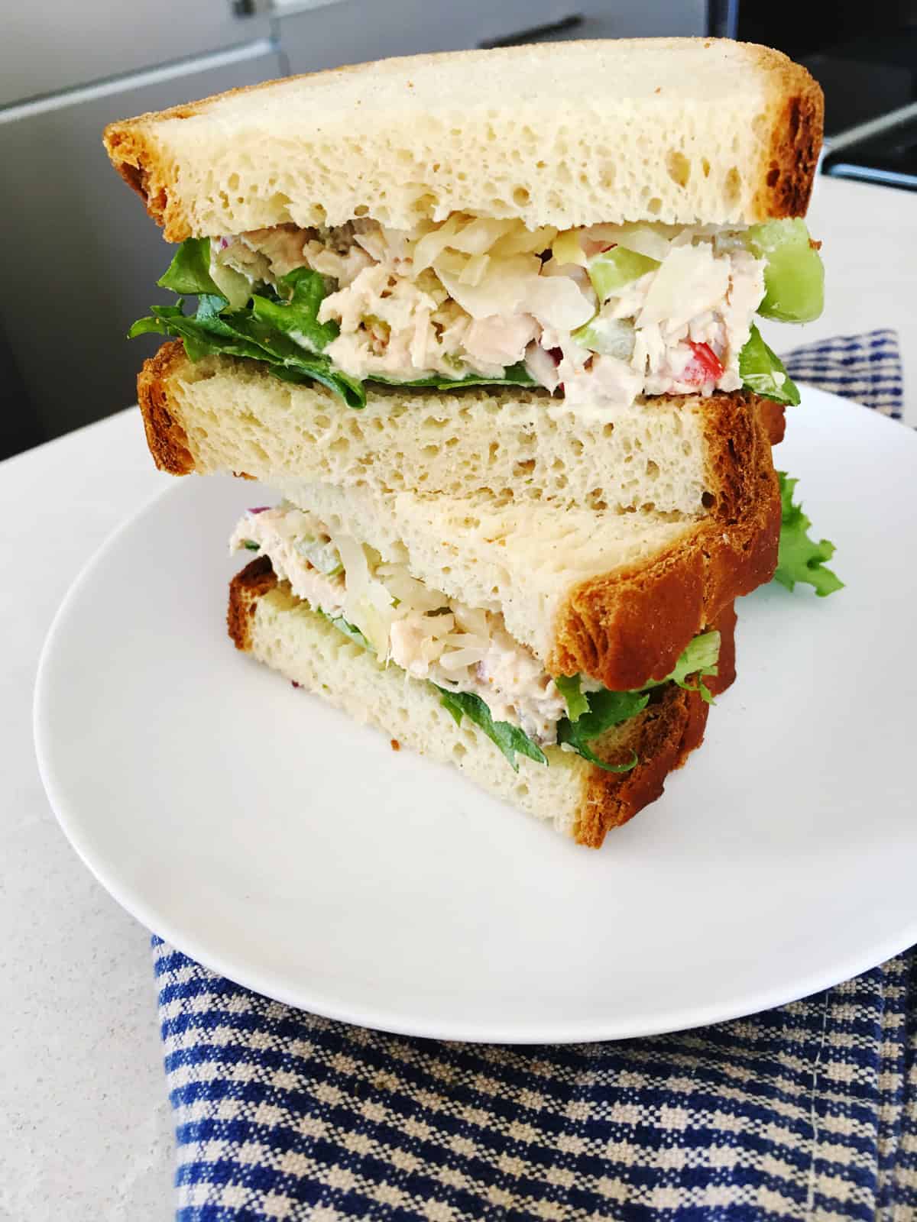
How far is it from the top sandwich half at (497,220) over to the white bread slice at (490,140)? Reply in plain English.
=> My estimate is 0.015 m.
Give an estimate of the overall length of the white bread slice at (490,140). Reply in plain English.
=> Around 0.118 m long.
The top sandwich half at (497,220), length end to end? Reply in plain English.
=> I'd guess 0.109 m.
